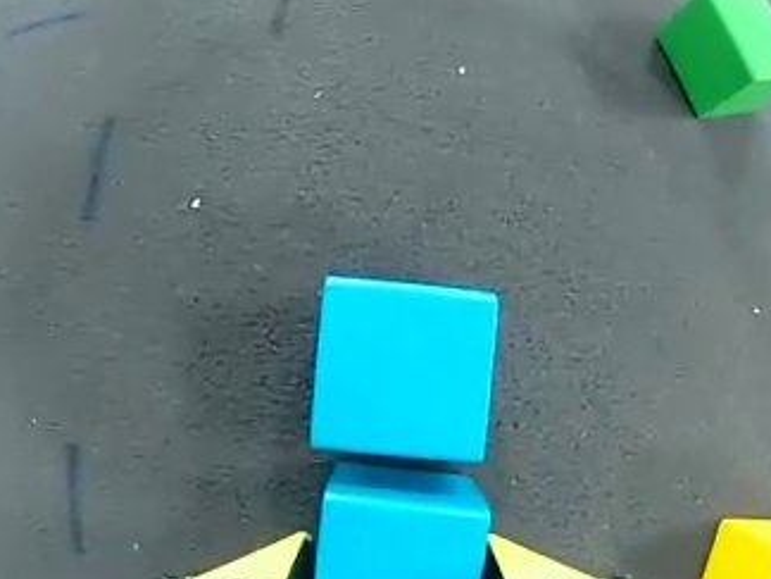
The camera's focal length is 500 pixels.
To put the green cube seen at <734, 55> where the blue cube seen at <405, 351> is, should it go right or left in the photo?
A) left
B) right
A)
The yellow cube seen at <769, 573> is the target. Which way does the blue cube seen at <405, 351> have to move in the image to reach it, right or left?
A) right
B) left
A)
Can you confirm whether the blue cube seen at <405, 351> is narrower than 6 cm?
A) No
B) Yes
B)
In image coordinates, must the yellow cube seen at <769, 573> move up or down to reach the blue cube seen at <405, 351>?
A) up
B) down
A)
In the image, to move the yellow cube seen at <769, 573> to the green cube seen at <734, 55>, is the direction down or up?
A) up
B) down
A)
